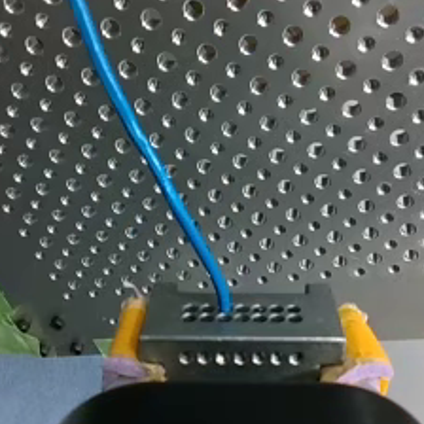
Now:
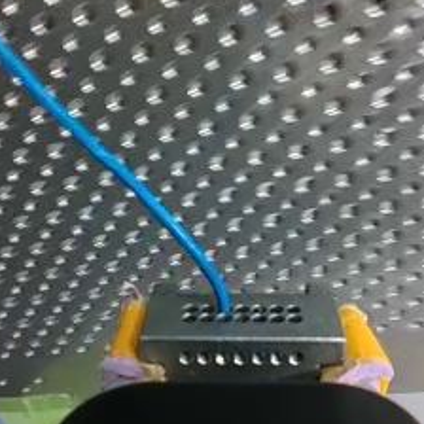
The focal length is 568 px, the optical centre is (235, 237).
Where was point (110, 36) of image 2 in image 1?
out of view
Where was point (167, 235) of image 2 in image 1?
[313, 151]
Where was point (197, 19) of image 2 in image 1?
out of view
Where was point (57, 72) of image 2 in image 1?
out of view
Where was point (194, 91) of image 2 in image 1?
out of view
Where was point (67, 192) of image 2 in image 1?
[209, 102]
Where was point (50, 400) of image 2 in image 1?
hidden
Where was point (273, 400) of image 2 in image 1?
on the gripper
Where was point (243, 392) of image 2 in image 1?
on the gripper
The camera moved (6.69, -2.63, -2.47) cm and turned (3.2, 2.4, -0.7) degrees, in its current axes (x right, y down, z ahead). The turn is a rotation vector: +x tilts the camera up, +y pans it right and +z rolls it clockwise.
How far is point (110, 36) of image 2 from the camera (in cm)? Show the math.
In image 1: out of view, so can't triangulate
Estimated depth ≈ 24.9 cm
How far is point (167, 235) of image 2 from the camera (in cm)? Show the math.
In image 1: (313, 151)
Lens distortion: small
With the camera's turn undone = (313, 151) rotated by (-3.2, -2.4, 0.7) degrees = (289, 184)
Shift in x = 289 - 167 = 122 px
Pixels from centre = 289 - 235 = 54 px
Depth = (focal length · move right - pixels from centre · move ahead) / shift = (568 · 6.69 - 54 · (-2.47)) / 122 = (3799.92 - (-133.38)) / 122 = 3933.3 / 122 = 32.2 cm
